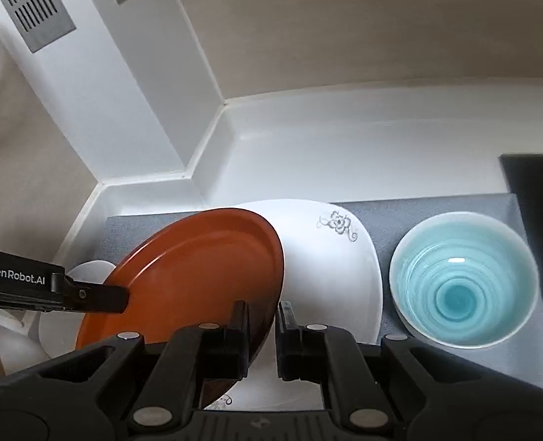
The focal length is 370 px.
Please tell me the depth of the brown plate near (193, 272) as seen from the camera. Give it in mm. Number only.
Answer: 207
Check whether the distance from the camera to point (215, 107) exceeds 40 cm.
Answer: Yes
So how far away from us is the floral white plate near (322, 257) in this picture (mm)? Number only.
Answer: 330
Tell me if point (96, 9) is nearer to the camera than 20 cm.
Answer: No
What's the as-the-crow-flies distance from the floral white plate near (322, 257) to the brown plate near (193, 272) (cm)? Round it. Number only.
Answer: 15
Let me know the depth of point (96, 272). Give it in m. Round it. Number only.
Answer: 0.34
